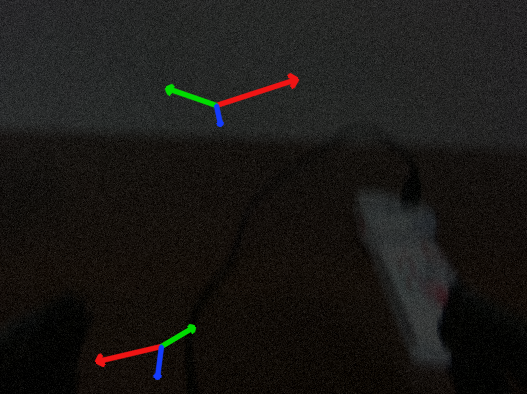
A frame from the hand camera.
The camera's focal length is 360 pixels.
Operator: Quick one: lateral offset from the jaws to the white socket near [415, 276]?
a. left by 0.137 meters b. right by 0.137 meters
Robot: b.
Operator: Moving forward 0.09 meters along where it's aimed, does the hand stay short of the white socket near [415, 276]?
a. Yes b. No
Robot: a.
